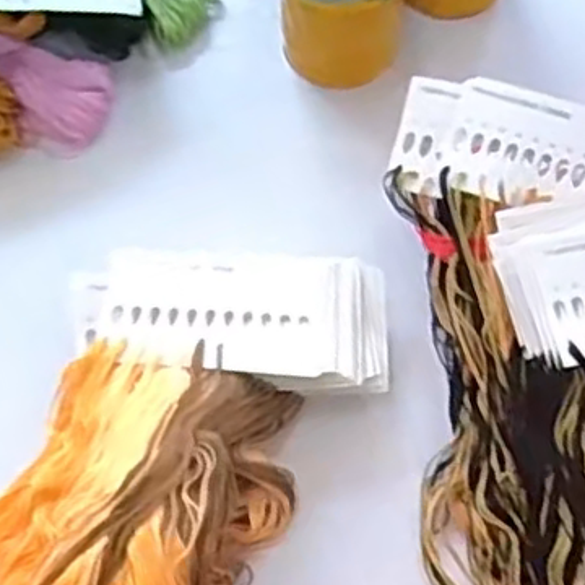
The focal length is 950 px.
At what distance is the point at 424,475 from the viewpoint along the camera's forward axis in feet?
1.808

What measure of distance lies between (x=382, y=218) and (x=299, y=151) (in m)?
0.082

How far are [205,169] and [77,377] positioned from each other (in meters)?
0.196

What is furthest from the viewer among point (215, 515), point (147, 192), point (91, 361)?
point (147, 192)

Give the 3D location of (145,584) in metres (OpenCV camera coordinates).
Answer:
(-0.073, 0.145, 0.473)

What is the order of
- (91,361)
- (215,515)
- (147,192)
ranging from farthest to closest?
1. (147,192)
2. (91,361)
3. (215,515)

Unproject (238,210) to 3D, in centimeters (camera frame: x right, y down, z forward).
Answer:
(-3.7, -5.6, 66.4)

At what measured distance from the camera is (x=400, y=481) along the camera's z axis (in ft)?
1.810

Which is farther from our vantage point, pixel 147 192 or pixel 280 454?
pixel 147 192

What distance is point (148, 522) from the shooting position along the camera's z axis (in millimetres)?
482

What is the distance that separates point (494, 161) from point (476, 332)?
0.356ft

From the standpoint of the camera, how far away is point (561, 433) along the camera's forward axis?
0.513 meters

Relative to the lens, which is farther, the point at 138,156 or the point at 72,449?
the point at 138,156

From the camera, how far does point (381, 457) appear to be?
559 mm

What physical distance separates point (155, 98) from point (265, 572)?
1.157 ft

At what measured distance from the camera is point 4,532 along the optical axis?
0.540 meters

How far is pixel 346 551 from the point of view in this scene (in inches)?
21.08

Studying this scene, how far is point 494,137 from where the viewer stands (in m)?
0.585

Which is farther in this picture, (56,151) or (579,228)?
(56,151)

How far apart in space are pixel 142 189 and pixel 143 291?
12.3 cm

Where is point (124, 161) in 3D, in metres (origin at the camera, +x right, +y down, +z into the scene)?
(-0.116, -0.091, 0.678)

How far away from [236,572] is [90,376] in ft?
0.451

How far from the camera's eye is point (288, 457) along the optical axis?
1.840ft
